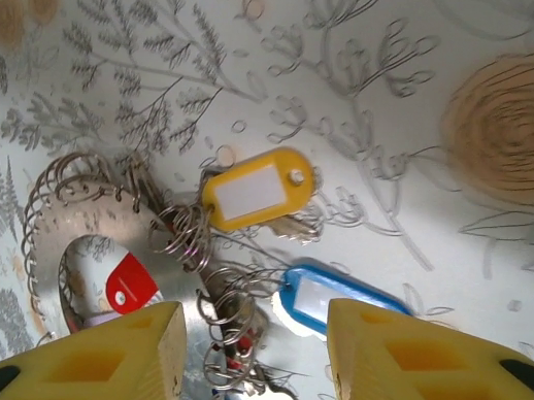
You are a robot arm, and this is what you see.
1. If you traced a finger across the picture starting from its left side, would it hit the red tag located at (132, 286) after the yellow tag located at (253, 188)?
no
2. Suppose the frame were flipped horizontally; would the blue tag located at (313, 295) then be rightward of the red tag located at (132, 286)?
no
